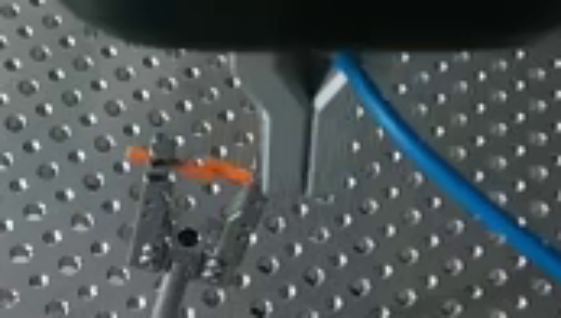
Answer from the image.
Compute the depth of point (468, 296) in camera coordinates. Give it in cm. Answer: Looks like 43.0cm.
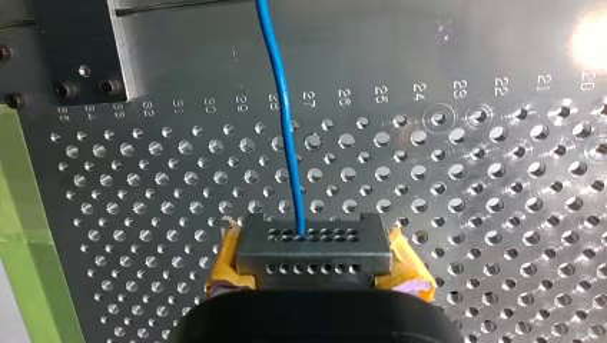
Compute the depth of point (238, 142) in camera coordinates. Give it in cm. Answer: Looks like 25.9cm.
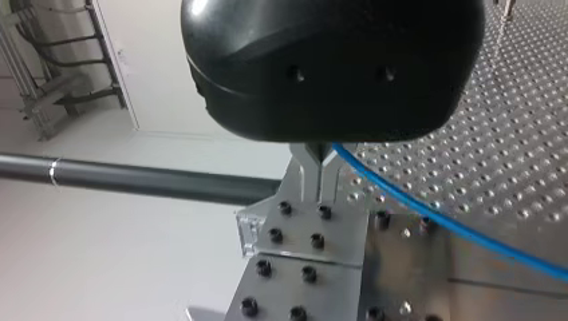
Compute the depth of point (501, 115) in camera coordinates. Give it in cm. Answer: Looks like 41.0cm.
